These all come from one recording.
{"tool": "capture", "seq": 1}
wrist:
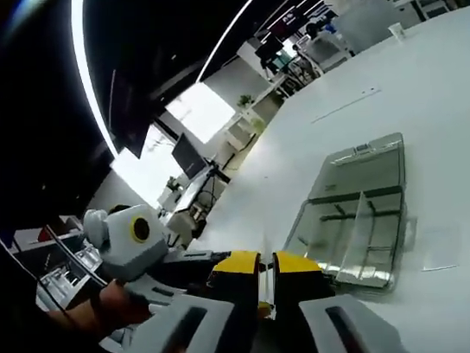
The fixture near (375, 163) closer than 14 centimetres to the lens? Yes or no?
no
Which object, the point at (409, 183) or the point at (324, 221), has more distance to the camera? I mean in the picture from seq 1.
My answer is the point at (324, 221).
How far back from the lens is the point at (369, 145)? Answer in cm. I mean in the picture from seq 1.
It's roughly 24.8 centimetres from the lens.
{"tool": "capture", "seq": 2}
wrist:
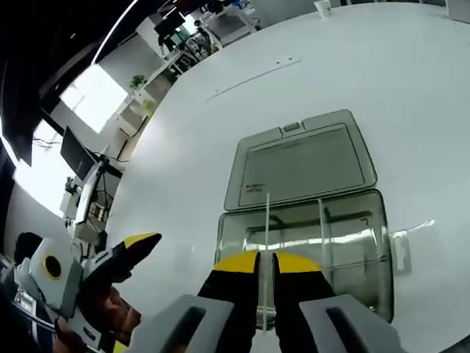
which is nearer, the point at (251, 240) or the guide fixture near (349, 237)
The guide fixture near (349, 237) is closest.
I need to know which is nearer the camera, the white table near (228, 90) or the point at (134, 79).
That's the white table near (228, 90).
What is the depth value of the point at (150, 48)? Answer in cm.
The camera is 459.9 centimetres from the point at (150, 48).
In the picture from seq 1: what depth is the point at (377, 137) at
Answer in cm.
Approximately 27.2 centimetres.
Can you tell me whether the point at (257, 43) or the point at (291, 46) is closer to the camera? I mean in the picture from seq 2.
I'd say the point at (291, 46).
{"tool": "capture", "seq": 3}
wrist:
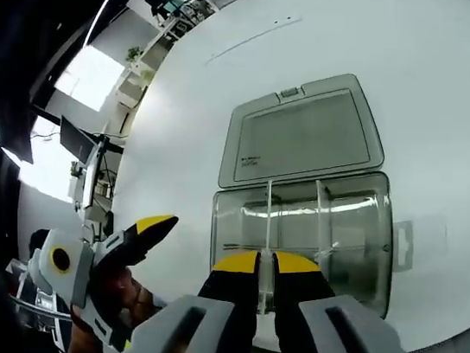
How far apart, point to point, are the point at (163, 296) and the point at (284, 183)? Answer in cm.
They're about 31.5 centimetres apart.
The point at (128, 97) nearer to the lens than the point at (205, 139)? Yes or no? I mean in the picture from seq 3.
no
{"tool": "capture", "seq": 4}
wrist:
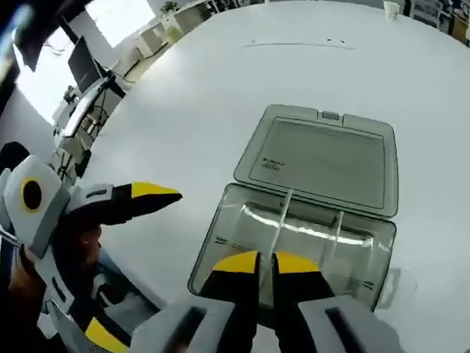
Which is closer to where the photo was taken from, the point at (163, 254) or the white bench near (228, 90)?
That's the point at (163, 254).
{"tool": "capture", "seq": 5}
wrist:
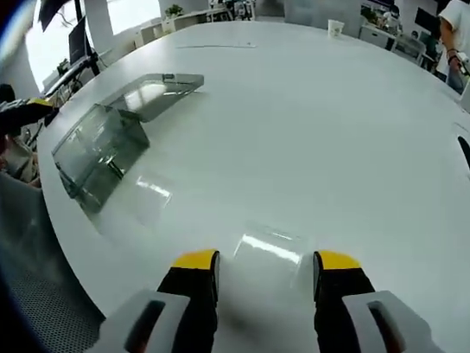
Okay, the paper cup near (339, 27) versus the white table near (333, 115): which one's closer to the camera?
The white table is nearer.
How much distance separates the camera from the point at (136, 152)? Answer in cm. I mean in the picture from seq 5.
19.2 centimetres from the camera.
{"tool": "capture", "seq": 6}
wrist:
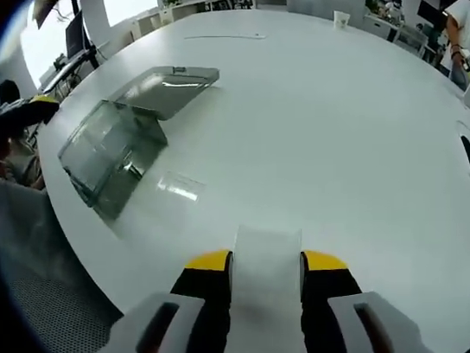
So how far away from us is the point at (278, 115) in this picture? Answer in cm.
Somewhere near 21.0 centimetres.
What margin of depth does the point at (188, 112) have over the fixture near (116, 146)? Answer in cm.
4.6 centimetres behind.
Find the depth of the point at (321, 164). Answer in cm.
It's roughly 16.8 centimetres from the lens.
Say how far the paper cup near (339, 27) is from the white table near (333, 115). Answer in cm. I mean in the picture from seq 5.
Approximately 64.9 centimetres.
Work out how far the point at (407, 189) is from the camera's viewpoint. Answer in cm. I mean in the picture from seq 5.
12.9 centimetres.
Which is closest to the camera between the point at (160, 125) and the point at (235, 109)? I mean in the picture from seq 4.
Closer: the point at (235, 109)
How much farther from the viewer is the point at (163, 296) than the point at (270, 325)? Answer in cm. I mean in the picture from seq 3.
The point at (163, 296) is farther by 12.3 centimetres.
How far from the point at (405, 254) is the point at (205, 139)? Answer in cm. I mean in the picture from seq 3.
Close to 31.3 centimetres.
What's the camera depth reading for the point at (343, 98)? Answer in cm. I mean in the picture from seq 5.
Roughly 22.8 centimetres from the viewpoint.
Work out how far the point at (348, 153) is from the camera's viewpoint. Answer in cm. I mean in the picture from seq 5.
Roughly 16.7 centimetres from the viewpoint.
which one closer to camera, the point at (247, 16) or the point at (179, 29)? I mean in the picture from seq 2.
The point at (247, 16) sits closer.
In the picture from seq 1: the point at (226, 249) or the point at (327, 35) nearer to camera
Should be the point at (226, 249).
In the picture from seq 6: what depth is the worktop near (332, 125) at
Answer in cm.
Depth: 19.3 centimetres.
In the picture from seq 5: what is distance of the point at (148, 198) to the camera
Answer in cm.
Its depth is about 16.6 centimetres.
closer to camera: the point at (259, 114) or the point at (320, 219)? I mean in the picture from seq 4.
Closer: the point at (320, 219)
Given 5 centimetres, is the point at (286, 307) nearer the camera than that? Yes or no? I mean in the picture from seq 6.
no
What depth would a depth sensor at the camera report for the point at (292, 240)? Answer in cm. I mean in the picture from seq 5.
Estimated at 12.8 centimetres.
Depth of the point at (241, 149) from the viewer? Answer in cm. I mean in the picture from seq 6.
Maybe 19.0 centimetres.
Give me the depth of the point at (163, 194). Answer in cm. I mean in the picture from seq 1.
About 279.5 centimetres from the camera.
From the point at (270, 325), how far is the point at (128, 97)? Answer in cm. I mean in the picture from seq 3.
Close to 489.7 centimetres.
